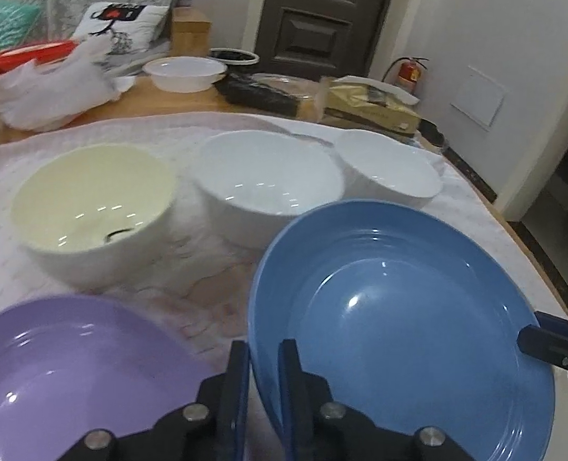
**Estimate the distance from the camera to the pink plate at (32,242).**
No pink plate in view

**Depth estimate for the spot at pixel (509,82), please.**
125.0cm

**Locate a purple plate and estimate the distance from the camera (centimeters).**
(55,404), 13.2cm

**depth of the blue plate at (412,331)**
18.1cm

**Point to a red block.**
Can't see any red block

